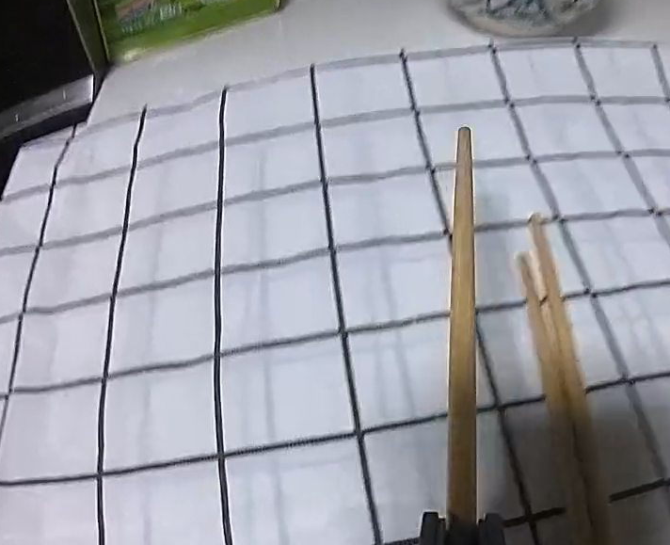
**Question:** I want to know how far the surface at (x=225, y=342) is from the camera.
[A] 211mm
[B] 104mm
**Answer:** A

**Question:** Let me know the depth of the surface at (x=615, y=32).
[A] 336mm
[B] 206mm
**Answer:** A

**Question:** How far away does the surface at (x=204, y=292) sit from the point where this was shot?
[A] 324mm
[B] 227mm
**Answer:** B

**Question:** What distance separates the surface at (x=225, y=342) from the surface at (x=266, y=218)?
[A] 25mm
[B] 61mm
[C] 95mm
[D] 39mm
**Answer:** B

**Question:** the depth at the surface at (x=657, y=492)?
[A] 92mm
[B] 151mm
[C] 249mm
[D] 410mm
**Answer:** B

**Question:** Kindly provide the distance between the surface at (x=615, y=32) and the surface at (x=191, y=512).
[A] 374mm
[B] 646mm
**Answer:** A

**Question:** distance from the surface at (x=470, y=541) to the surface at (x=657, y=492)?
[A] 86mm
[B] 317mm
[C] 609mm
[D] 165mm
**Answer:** A

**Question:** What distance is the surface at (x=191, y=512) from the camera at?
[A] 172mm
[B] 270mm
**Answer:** A

